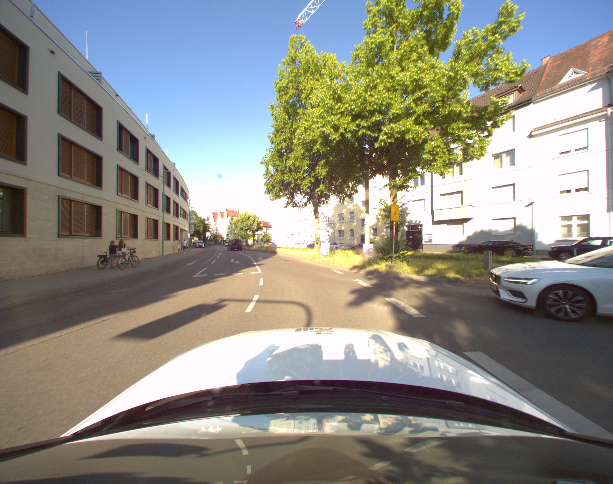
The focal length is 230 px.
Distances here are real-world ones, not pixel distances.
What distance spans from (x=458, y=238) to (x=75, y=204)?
3137cm

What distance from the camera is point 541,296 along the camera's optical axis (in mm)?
4312

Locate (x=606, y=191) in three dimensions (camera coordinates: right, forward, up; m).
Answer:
(21.56, 16.72, 3.51)

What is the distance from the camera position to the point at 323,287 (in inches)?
285

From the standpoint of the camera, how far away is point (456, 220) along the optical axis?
25064 mm

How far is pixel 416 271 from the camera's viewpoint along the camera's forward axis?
28.4 ft

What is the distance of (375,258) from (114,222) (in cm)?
1707

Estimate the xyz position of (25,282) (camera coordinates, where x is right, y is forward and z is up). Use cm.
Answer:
(-1061, 852, -153)

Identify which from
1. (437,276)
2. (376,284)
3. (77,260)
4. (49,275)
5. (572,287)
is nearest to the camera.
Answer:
(572,287)

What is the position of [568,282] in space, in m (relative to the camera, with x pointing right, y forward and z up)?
(4.72, 4.20, -0.76)

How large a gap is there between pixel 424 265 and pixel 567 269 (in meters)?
6.22

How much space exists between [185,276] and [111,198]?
9.72m

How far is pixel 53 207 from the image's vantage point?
429 inches

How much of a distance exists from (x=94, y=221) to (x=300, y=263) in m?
12.8

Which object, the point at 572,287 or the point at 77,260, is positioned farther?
the point at 77,260

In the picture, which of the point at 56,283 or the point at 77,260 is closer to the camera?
the point at 56,283

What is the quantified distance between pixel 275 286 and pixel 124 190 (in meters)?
16.5

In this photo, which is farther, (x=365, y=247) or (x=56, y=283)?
(x=365, y=247)

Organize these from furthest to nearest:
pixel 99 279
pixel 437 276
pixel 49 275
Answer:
pixel 49 275 → pixel 99 279 → pixel 437 276

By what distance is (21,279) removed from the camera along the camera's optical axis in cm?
903

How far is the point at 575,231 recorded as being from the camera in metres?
18.1

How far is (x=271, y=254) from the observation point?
25.6 meters

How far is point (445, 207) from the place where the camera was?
25.4 metres
